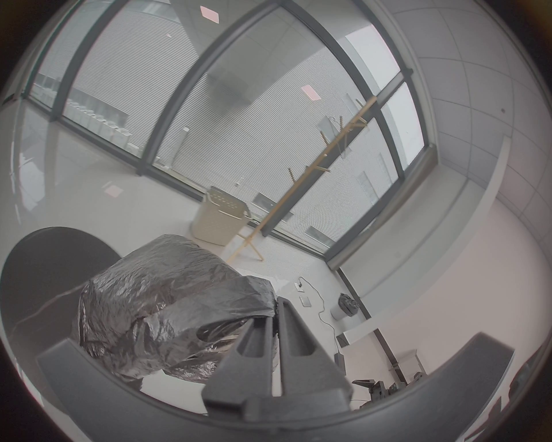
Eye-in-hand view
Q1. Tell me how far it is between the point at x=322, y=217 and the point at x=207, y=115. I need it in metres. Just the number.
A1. 1.83

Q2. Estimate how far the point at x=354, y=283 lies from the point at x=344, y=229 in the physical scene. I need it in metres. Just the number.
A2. 0.99

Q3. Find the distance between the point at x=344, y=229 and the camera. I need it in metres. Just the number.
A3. 2.39

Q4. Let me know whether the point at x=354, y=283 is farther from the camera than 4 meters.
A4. no

